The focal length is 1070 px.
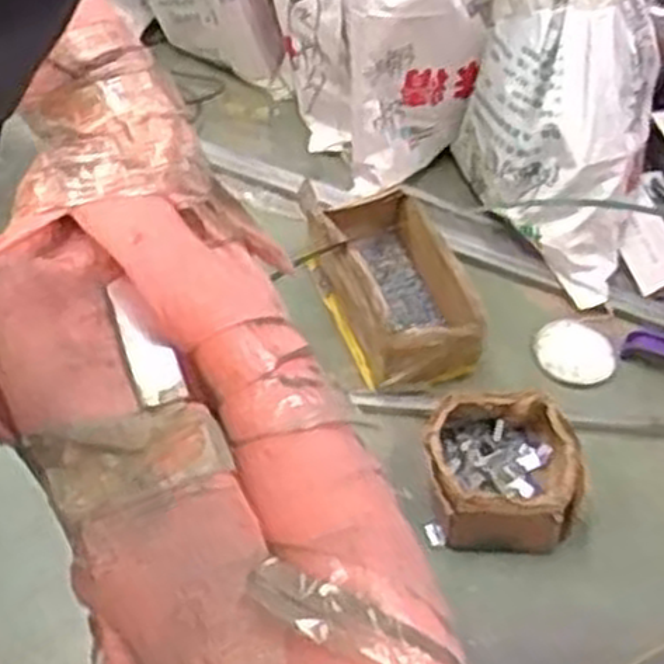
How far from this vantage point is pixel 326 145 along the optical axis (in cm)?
176.0

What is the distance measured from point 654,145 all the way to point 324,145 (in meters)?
0.531

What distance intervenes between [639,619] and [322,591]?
0.795 m

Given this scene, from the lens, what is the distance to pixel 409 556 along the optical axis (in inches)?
23.72

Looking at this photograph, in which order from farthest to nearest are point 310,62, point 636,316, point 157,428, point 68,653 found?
point 310,62 > point 636,316 > point 68,653 > point 157,428

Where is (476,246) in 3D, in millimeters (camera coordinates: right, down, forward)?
(223, -134, 1659)

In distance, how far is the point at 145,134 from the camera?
0.720m

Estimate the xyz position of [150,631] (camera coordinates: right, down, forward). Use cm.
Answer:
(-9.3, 15.2, 55.9)

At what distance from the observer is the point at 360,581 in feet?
1.918

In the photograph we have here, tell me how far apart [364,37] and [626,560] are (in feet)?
2.710

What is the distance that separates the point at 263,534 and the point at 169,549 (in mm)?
56

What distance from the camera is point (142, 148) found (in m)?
0.716

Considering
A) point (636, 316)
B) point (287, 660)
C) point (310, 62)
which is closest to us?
point (287, 660)

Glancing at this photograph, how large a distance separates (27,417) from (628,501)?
0.933m

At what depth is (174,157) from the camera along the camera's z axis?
736 millimetres

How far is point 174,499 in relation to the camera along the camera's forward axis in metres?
0.598

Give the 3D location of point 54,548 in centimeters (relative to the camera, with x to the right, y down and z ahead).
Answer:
(-32.9, 25.4, 127.6)

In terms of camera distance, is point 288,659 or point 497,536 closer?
point 288,659

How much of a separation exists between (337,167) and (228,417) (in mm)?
1154

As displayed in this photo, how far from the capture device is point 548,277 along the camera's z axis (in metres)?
1.587

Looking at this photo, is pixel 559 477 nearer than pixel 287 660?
No

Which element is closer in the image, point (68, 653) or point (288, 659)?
point (288, 659)

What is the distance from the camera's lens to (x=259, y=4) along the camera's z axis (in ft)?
5.924
